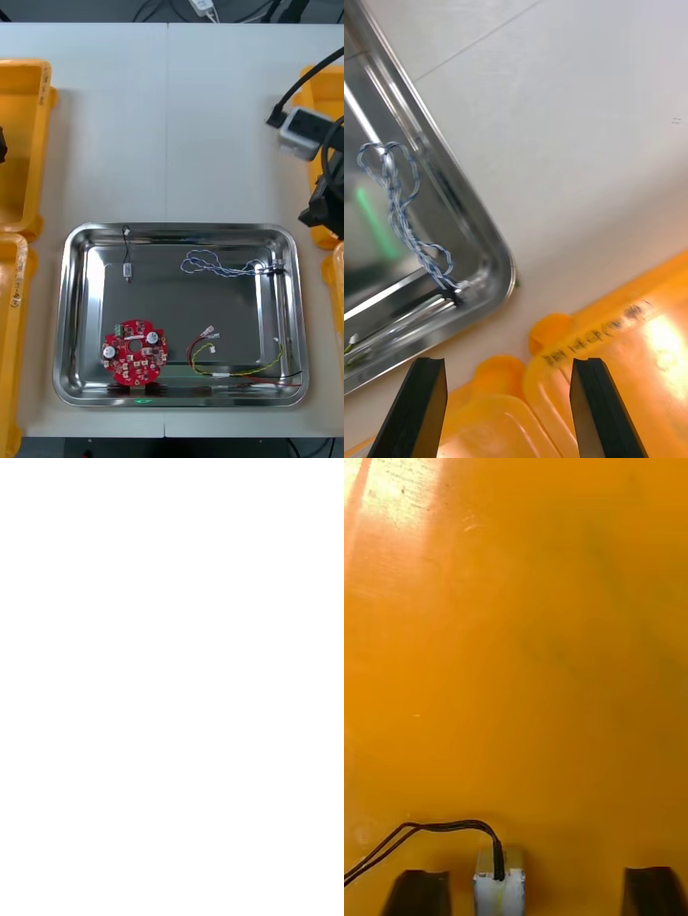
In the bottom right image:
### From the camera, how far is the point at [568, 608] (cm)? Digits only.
10.2

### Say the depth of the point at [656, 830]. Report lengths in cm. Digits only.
11.4

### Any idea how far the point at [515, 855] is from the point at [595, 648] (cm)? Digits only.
5.1

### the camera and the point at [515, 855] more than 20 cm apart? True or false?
False

